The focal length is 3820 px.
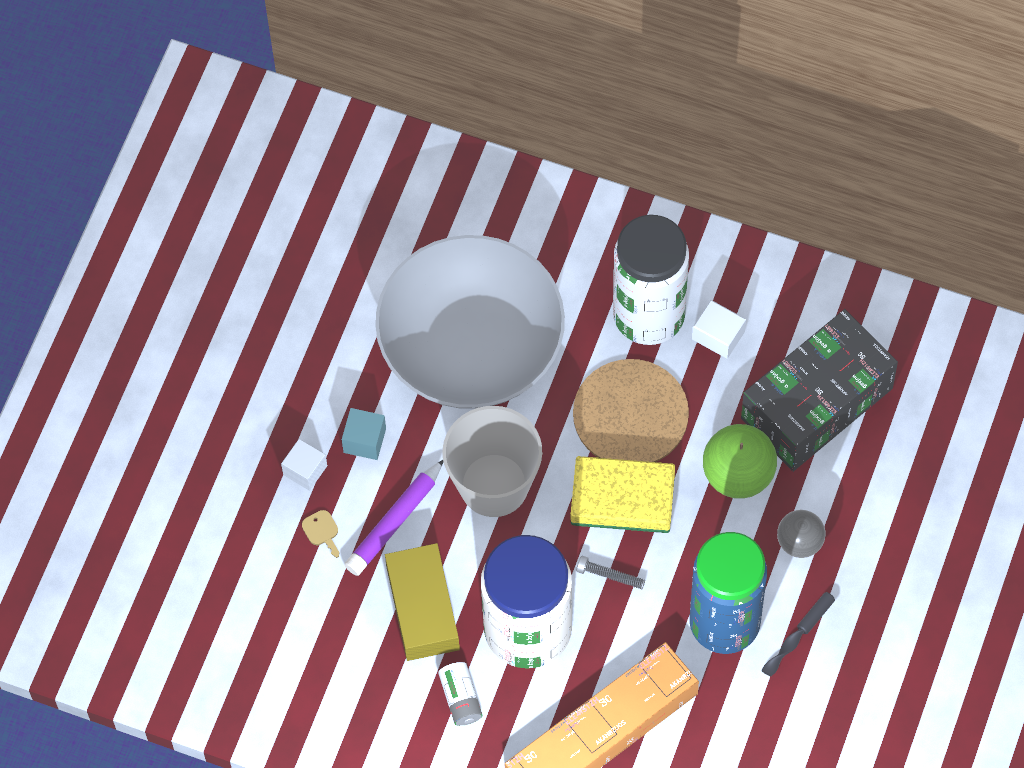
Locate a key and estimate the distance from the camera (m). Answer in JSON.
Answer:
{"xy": [321, 530], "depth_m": 3.421}

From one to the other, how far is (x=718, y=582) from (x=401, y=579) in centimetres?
30.2

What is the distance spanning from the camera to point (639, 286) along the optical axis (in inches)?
132.75

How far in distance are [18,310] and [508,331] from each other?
1.08 m

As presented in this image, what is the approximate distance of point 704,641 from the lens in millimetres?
3355

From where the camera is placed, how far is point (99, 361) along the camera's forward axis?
11.460 feet

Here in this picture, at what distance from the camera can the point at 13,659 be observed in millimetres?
3381

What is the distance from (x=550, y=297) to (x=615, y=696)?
384 millimetres

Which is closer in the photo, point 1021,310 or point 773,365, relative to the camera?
point 773,365

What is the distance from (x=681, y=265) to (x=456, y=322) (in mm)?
244

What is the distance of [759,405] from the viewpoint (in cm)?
339.6

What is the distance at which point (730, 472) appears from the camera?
338.1 cm

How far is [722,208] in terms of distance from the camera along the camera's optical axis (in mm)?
4016

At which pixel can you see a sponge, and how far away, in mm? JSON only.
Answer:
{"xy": [622, 494], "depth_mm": 3405}

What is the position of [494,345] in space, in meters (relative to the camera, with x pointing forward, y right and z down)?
(3.489, -0.016, -0.035)

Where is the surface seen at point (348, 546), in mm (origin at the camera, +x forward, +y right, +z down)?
(3418, -146, 145)

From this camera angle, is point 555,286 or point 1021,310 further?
point 1021,310

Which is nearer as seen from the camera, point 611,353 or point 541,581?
point 541,581

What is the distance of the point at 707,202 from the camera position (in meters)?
4.02
